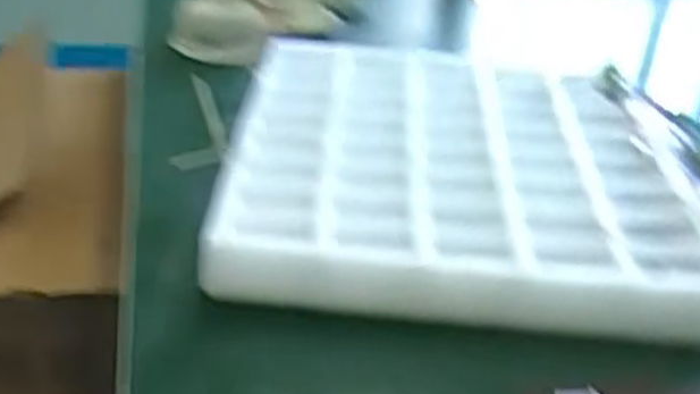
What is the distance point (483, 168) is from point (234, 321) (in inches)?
8.11

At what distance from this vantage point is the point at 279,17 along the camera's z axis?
0.870 metres

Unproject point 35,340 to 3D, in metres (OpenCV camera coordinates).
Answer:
(-0.351, 0.160, 0.987)

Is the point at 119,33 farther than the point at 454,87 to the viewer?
Yes

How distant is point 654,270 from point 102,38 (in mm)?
1657

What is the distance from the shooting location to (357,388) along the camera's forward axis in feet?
1.558

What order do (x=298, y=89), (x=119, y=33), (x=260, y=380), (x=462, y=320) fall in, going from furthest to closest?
(x=119, y=33)
(x=298, y=89)
(x=462, y=320)
(x=260, y=380)

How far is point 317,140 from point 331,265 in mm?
142

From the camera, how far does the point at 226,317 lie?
51.8cm

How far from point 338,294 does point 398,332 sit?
0.135ft

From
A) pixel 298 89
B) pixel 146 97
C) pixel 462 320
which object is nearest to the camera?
pixel 462 320

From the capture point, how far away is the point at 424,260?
50.6 centimetres

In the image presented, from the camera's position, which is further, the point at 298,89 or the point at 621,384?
the point at 298,89

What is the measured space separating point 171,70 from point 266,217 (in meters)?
0.378

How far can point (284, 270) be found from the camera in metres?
0.508

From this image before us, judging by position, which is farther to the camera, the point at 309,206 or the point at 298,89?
the point at 298,89

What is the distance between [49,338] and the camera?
0.984 metres

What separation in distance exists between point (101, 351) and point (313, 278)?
556 millimetres

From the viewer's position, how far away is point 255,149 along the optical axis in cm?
62.6

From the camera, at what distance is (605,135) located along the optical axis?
661 millimetres

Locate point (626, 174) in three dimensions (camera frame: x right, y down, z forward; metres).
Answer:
(0.192, -0.016, 0.627)

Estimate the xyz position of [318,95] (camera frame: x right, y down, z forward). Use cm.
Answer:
(-2.5, -7.9, 70.0)

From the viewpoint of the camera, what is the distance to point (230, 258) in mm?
502
